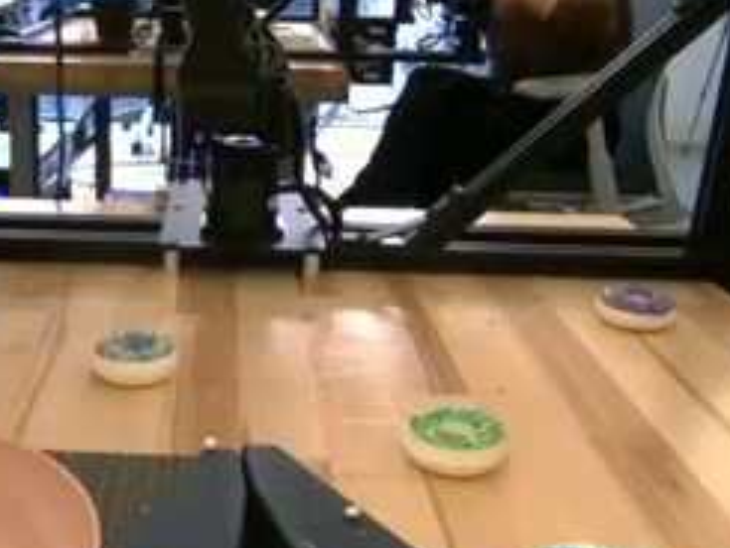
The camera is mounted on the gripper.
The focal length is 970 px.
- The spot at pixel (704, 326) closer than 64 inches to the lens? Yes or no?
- Yes
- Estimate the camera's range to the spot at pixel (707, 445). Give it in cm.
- Approximately 53.6 centimetres.
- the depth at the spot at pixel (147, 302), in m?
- Around 0.657 metres.
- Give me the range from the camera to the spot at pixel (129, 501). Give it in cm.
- 41.9 centimetres from the camera.
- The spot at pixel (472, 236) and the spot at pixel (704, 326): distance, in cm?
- About 18.1 centimetres.
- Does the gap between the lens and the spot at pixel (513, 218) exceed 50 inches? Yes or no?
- No
